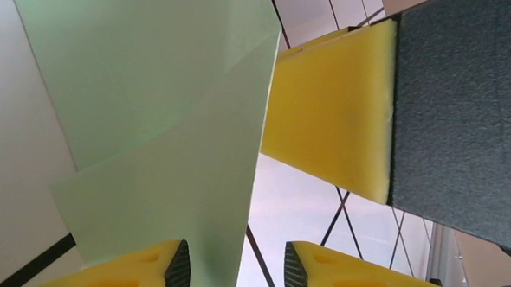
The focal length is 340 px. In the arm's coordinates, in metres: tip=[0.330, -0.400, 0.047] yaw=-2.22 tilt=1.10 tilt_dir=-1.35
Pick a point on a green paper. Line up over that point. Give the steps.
Green paper: at (128, 220)
Where the gripper would land: (152, 251)
Error right in the picture: about -0.010 m
Error up in the picture: about 0.010 m
Picture right, in the arm's axes = (cos(yaw), sin(yaw)) = (cos(-2.22), sin(-2.22)) = (-0.605, -0.797)
Picture up, in the arm's axes = (-sin(yaw), cos(yaw)) = (0.797, -0.605)
Move = error right * picture right + error up * picture up = -0.010 * (-0.605, -0.797) + 0.010 * (0.797, -0.605) = (0.014, 0.002) m
New position = tip + move = (0.330, -0.400) + (0.014, 0.002) = (0.344, -0.398) m
Distance to move = sqrt(0.014^2 + 0.002^2) = 0.014 m
Lined up before the move (within 0.02 m)? 0.014 < 0.02, so yes
